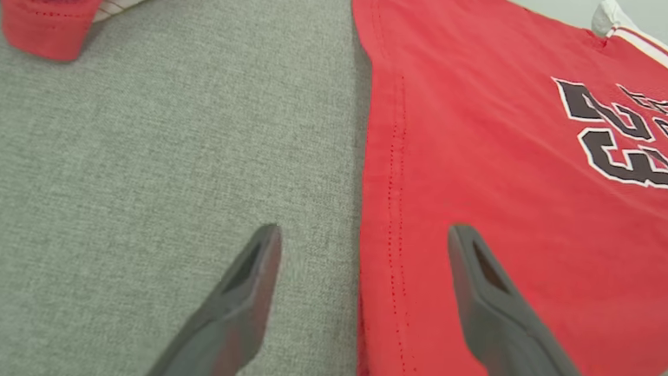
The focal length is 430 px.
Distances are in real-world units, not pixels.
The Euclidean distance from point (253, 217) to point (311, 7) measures fourteen centimetres.
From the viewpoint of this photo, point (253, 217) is sixteen centimetres away.
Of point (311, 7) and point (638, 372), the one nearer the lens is point (638, 372).
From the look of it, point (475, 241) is nine centimetres from the camera.
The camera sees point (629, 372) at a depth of sixteen centimetres.
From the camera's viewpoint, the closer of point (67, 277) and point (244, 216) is point (67, 277).
